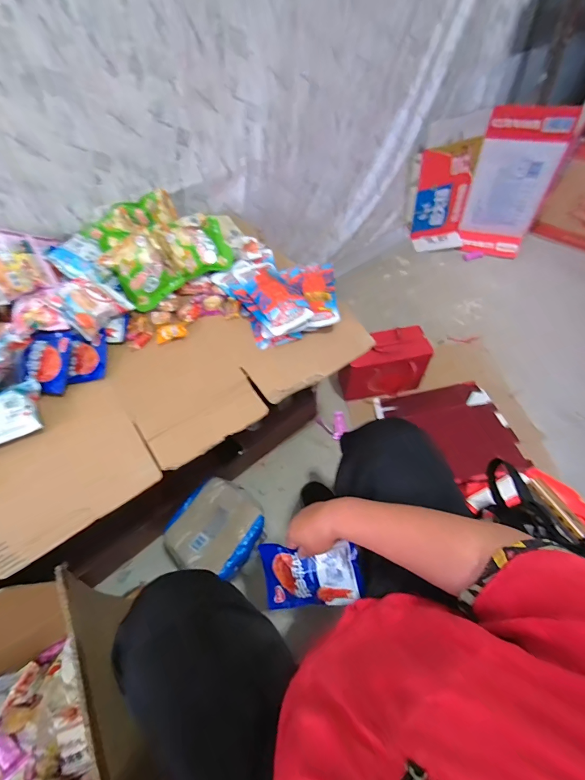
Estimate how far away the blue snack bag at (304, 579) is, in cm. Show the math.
Endpoints: (264, 577), (361, 570)
Real span ≈ 16.6 cm
Span in the image = √((361 − 264)² + (577 − 570)²) = 97 px
Focal length ≈ 350 px
Depth = focal length × real span ÷ span in the image = 350 × 16.6 ÷ 97 = 59.9 cm
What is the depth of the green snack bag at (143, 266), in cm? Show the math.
Endpoints: (117, 241), (161, 301)
Real span ≈ 16.7 cm
Span in the image = √((161 − 117)² + (301 − 241)²) = 74 px
Depth = focal length × real span ÷ span in the image = 350 × 16.7 ÷ 74 = 79.0 cm
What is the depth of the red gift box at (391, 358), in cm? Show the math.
Endpoints: (338, 372), (433, 354)
Real span ≈ 30.7 cm
Span in the image = √((433 − 338)² + (372 − 354)²) = 97 px
Depth = focal length × real span ÷ span in the image = 350 × 30.7 ÷ 97 = 110.8 cm
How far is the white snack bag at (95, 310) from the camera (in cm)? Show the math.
Endpoints: (67, 281), (106, 328)
Real span ≈ 12.4 cm
Span in the image = √((106 − 67)² + (328 − 281)²) = 61 px
Depth = focal length × real span ÷ span in the image = 350 × 12.4 ÷ 61 = 71.1 cm
